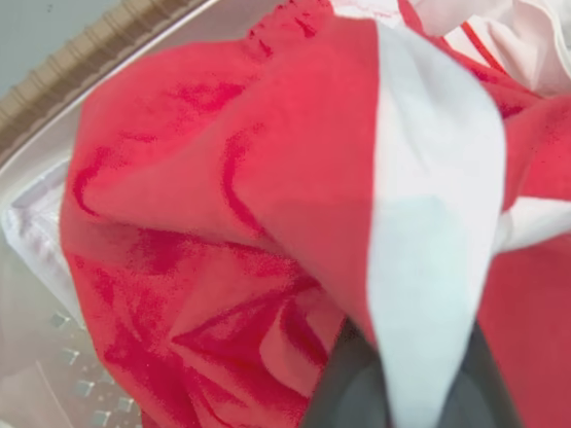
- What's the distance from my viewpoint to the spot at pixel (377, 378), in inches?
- 2.9 in
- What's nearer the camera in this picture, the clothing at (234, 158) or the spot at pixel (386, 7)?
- the clothing at (234, 158)
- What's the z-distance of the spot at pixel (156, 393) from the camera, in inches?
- 5.9 in
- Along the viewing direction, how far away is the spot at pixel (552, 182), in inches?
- 4.3 in
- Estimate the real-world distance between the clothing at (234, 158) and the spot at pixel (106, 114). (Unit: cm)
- 4.7 cm
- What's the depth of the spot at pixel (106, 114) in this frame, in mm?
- 138 mm
